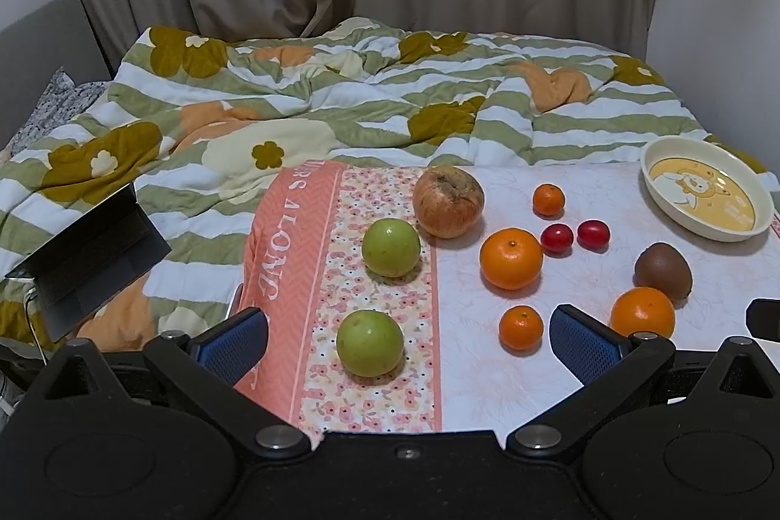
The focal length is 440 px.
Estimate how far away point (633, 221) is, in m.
0.459
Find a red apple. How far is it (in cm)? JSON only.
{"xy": [447, 201], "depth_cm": 41.1}
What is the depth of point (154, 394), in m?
0.087
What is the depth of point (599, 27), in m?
1.516
